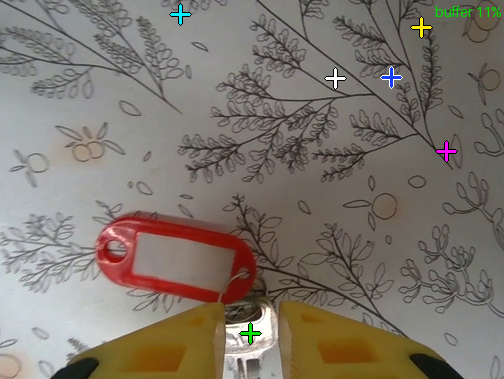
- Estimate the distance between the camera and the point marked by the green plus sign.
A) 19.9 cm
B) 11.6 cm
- B) 11.6 cm
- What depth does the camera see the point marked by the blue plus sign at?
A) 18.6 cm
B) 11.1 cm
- B) 11.1 cm
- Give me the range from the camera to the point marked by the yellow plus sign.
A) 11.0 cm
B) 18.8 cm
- A) 11.0 cm
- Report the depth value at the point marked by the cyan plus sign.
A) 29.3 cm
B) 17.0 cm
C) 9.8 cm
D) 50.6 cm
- C) 9.8 cm
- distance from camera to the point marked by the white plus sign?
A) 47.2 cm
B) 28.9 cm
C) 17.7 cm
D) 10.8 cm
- D) 10.8 cm
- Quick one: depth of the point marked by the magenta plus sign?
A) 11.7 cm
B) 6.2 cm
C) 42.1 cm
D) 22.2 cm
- A) 11.7 cm
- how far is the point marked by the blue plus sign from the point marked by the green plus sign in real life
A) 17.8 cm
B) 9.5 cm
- B) 9.5 cm
